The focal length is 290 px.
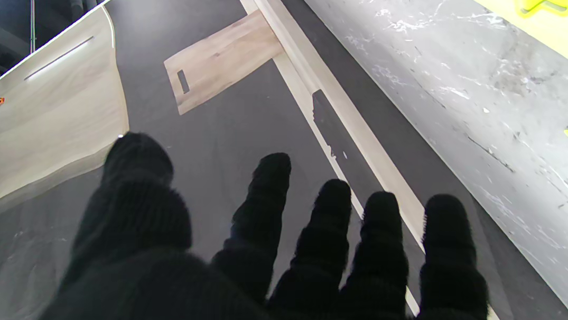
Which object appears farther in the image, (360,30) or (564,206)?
(360,30)

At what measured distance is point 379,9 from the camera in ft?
1.093

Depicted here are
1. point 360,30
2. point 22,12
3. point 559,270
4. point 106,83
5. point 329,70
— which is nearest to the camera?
point 559,270

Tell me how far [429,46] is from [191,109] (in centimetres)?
54.6

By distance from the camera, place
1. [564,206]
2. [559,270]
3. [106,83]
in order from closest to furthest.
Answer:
1. [564,206]
2. [559,270]
3. [106,83]

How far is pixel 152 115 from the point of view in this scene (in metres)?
0.712

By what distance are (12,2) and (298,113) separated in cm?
308.3

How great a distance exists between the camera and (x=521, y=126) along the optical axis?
24.0 centimetres

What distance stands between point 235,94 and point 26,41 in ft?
9.165

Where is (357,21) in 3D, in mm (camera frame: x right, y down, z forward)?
(105, -198, 409)

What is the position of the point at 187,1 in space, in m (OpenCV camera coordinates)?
(-0.288, -0.473, 0.828)

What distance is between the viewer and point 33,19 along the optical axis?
2.302 m

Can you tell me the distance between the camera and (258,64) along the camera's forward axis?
680mm

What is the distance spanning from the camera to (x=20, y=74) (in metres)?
0.929

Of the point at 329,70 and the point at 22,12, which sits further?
the point at 22,12

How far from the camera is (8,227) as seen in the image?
0.712 metres

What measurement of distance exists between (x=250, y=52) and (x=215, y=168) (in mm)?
304

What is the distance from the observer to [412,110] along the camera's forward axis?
412 millimetres

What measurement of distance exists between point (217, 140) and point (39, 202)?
50.3cm

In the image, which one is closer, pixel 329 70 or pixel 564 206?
pixel 564 206

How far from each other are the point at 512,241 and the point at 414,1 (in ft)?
1.013

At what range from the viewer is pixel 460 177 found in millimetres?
398

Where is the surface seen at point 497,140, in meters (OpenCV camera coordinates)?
(0.202, -0.019, 0.279)
